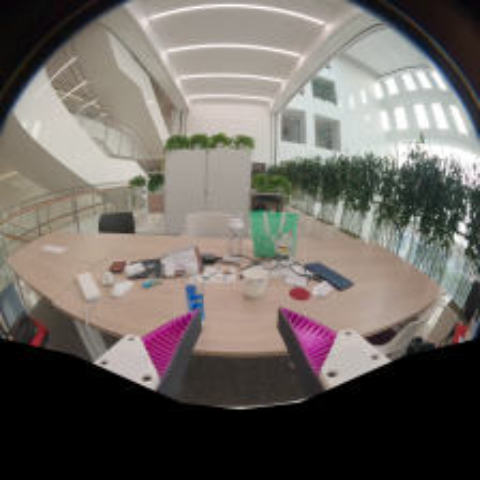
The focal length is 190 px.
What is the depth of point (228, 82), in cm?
547.0
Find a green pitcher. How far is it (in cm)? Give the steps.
Location: (273, 226)
Edge pixels: (251, 234), (294, 234)
Size in pixels = 294 - 251 = 43 px
Real size ~ 24.4 cm
Distance = focal length * real size / size in pixels = 190 * 24.4 / 43 = 107.8 cm
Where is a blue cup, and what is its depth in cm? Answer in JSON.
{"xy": [196, 301], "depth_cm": 51.0}
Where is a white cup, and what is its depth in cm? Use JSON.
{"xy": [256, 279], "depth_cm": 65.1}
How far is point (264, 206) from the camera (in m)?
3.702
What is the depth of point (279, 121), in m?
7.228
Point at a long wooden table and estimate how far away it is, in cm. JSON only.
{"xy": [236, 318], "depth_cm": 57.8}
